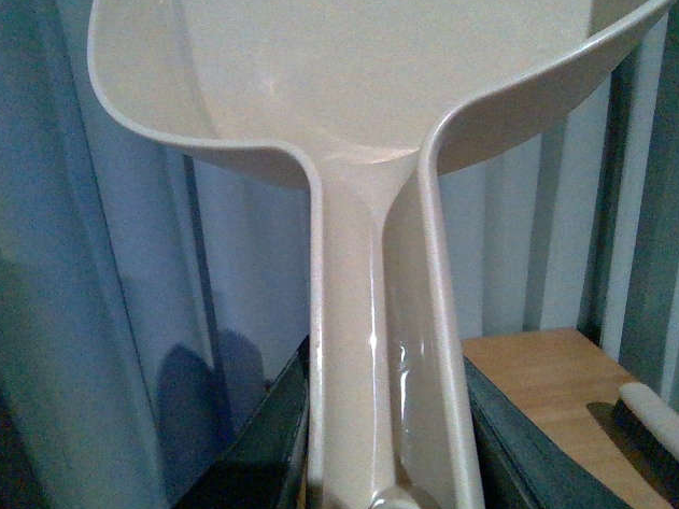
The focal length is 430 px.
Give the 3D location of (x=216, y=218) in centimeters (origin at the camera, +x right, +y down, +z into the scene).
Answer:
(-16.6, -4.8, 58.2)

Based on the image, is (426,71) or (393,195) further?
(426,71)

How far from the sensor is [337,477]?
7.5 centimetres

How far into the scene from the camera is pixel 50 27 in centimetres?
55.9

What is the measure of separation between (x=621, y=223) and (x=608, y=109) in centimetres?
16.7

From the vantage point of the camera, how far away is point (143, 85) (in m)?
0.173

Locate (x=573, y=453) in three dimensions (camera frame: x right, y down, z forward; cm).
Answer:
(27.3, 23.3, 49.5)

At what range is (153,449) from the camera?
0.783 meters

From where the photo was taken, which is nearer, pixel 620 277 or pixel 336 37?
pixel 336 37

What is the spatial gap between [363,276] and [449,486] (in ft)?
0.150

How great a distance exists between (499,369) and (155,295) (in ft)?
1.781

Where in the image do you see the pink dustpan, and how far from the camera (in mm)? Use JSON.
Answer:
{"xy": [350, 82], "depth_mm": 180}

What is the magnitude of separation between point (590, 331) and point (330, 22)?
29.40 inches

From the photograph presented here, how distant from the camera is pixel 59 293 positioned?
62.1cm

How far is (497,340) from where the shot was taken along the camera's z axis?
0.753 metres

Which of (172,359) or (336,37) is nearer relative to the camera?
(336,37)

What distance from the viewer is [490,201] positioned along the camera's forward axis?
2.248 ft

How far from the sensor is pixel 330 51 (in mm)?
186
